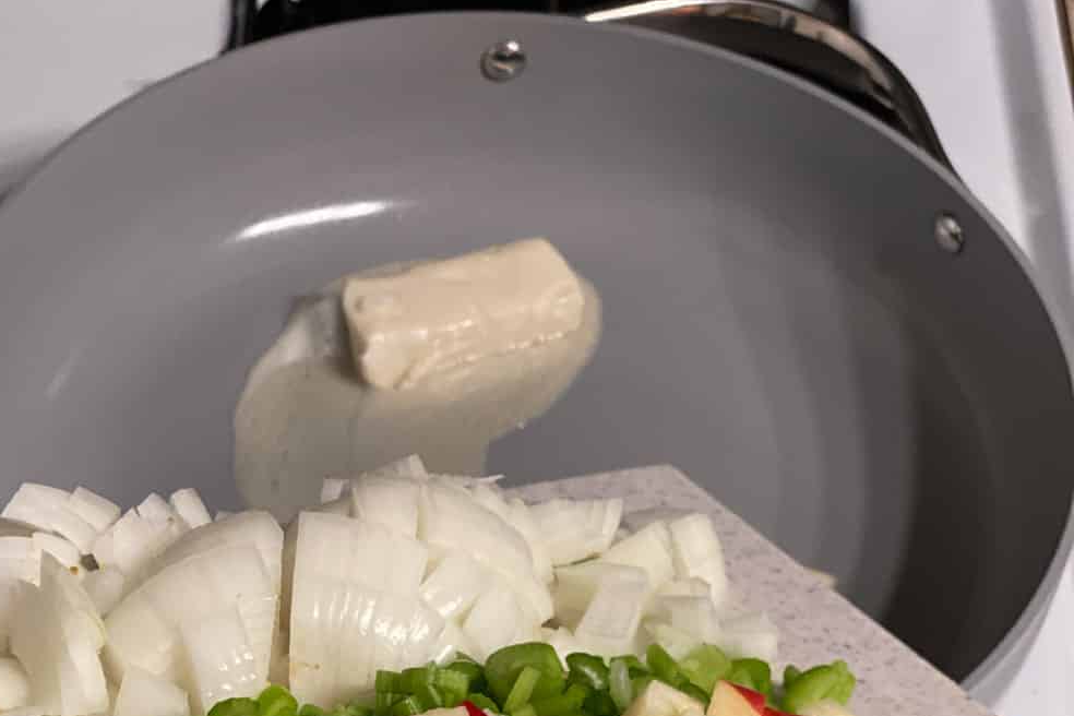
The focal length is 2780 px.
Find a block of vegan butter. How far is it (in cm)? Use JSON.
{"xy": [458, 310], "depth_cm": 73.5}
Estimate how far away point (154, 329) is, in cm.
75.2
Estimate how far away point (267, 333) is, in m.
0.750
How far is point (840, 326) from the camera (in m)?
0.769
